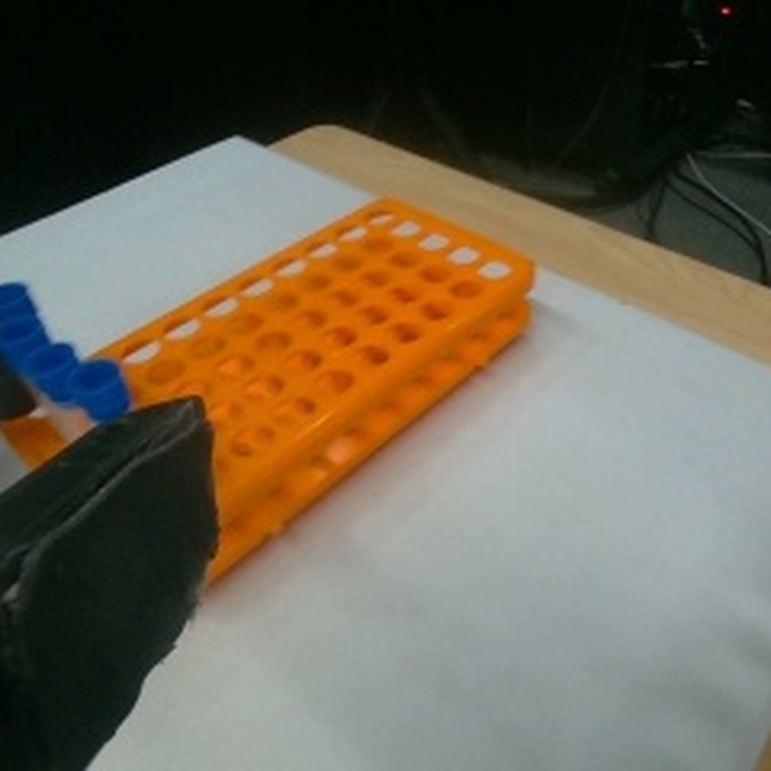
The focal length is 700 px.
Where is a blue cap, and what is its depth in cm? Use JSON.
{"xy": [101, 396], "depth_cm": 21.7}
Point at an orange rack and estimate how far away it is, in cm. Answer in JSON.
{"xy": [319, 348], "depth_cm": 33.0}
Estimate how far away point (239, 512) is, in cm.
27.8
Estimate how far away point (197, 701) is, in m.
0.26
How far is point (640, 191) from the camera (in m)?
1.79
